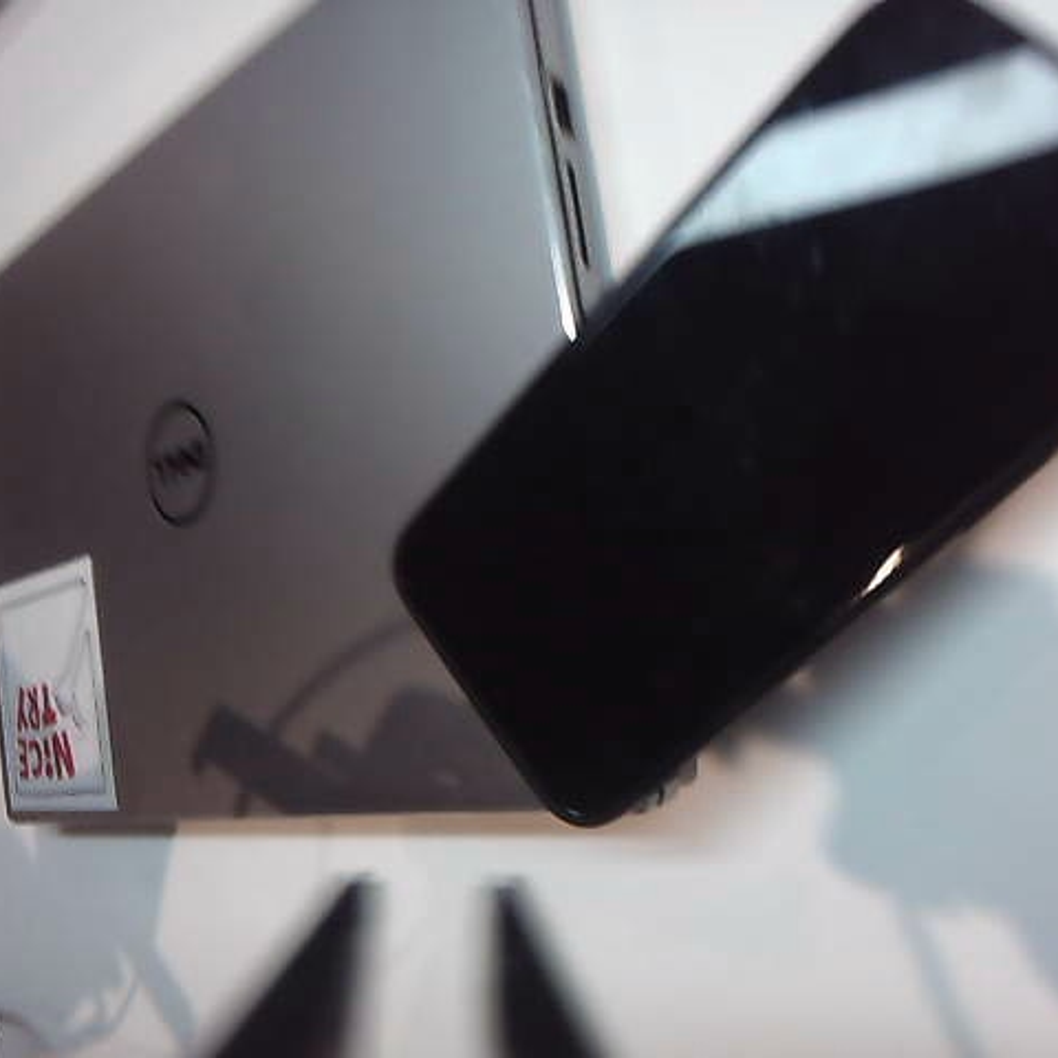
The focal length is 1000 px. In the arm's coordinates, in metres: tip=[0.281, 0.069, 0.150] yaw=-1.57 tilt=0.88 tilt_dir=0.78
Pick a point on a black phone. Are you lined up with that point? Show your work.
Black phone: pixel (953, 243)
Going straight down, the gripper lands at: (917, 746)
Gap right in the image ≈ 0.012 m
Gap up in the image ≈ 0.089 m
Image right, in the arm's axes = (cos(yaw), sin(yaw)) = (cos(-1.57), sin(-1.57)) = (0.001, -1.000)
Image up, in the arm's axes = (-sin(yaw), cos(yaw)) = (1.000, 0.001)
Move = gap right * image right + gap up * image up = 0.012 * (0.001, -1.000) + 0.089 * (1.000, 0.001) = (0.089, -0.012) m
New position = tip + move = (0.281, 0.069) + (0.089, -0.012) = (0.370, 0.057) m
Distance to move = sqrt(0.089^2 + (-0.012)^2) = 0.090 m
Lined up (within 0.02 m)? 0.090 >= 0.02, so no
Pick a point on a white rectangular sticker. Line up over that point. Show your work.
White rectangular sticker: pixel (54, 706)
Going straight down, the gripper lands at: (917, 746)
Gap right in the image ≈ -0.318 m
Gap up in the image ≈ -0.025 m (as if seen from straight overhead; perspective puts the point's pixel above the landing spot)
Image right, in the arm's axes = (cos(yaw), sin(yaw)) = (cos(-1.57), sin(-1.57)) = (0.001, -1.000)
Image up, in the arm's axes = (-sin(yaw), cos(yaw)) = (1.000, 0.001)
Move = gap right * image right + gap up * image up = -0.318 * (0.001, -1.000) + (-0.025) * (1.000, 0.001) = (-0.025, 0.318) m
New position = tip + move = (0.281, 0.069) + (-0.025, 0.318) = (0.256, 0.387) m
Distance to move = sqrt((-0.025)^2 + 0.318^2) = 0.319 m
Lined up before the move (within 0.02 m)? 0.319 >= 0.02, so no
